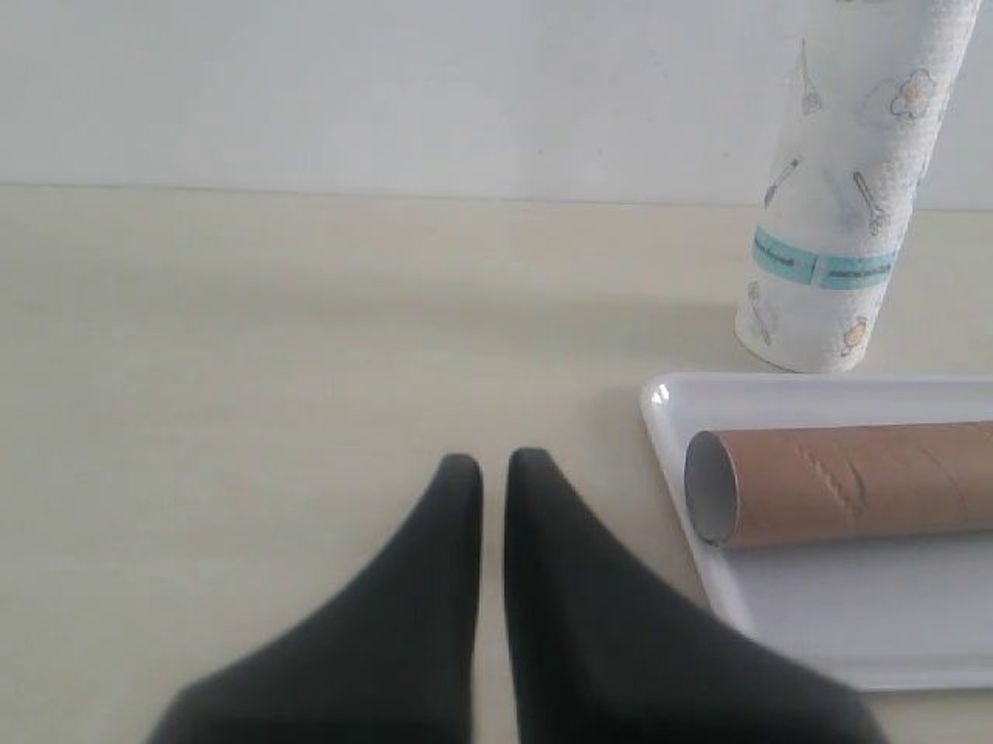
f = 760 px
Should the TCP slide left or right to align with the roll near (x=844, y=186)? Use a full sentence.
From the hand's current position, the roll near (x=844, y=186) is to the right.

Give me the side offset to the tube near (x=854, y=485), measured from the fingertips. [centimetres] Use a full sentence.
The lateral move that lines the hand up with the tube near (x=854, y=485) is 15 centimetres right.

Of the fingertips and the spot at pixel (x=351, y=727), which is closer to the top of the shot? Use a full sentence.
The fingertips are nearer the top of the shot than the spot at pixel (x=351, y=727).

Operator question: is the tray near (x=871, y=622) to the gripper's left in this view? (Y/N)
N

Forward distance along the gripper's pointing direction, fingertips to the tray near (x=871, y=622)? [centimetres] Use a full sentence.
Only counting the approach direction, the tray near (x=871, y=622) is forward of the fingertip plane by 16 centimetres.

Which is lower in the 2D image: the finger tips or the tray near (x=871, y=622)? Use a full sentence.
The tray near (x=871, y=622) is lower in the 2D image.

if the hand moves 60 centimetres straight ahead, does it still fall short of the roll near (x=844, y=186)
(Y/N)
N

